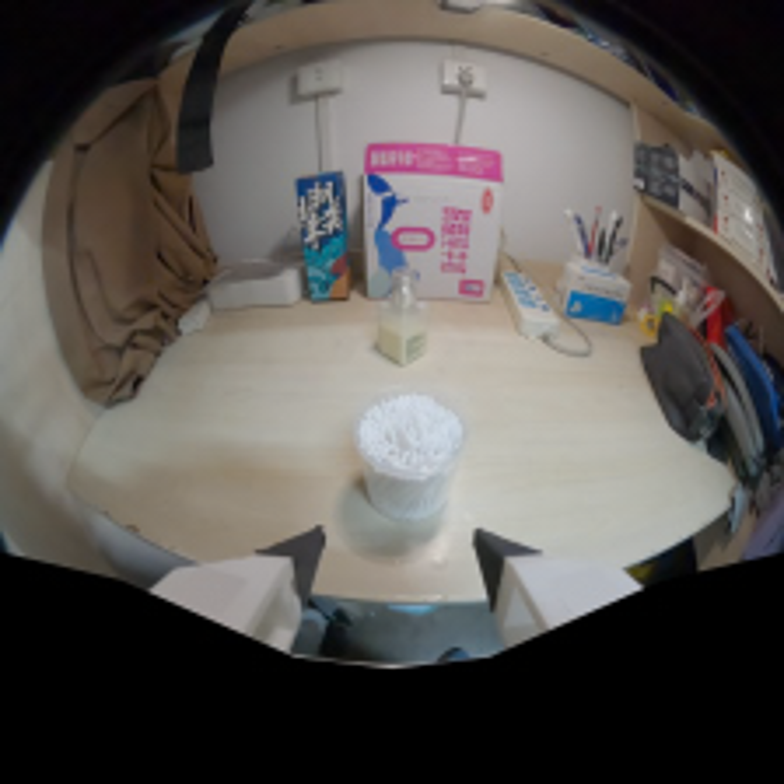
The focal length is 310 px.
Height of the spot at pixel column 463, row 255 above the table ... 3.6 in
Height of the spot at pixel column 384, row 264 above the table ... 2.7 in
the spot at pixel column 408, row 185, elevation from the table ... 8.2 in
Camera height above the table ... 9.2 in
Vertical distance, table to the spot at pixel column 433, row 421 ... 3.0 in
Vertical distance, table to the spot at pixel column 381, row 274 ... 2.0 in
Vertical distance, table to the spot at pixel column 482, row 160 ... 10.2 in
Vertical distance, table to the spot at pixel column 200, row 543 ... 0.0 in
